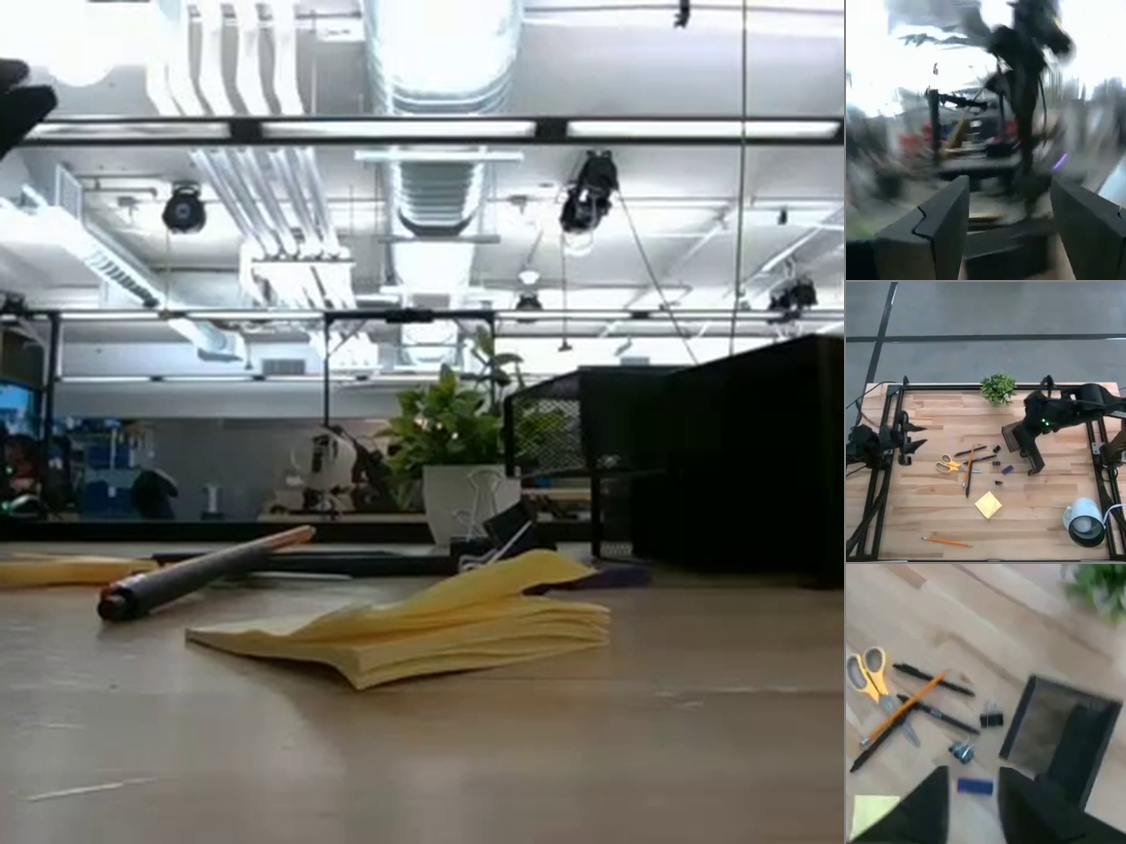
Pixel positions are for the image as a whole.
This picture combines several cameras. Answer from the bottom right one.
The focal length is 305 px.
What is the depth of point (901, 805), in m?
0.075
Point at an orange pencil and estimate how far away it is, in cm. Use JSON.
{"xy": [903, 706], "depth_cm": 46.5}
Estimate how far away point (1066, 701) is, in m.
0.420
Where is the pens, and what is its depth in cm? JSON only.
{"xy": [953, 687], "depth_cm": 46.2}
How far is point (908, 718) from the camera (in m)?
0.475
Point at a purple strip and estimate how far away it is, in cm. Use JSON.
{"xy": [975, 786], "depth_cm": 43.3}
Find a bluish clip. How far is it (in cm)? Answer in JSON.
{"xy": [962, 753], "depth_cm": 44.1}
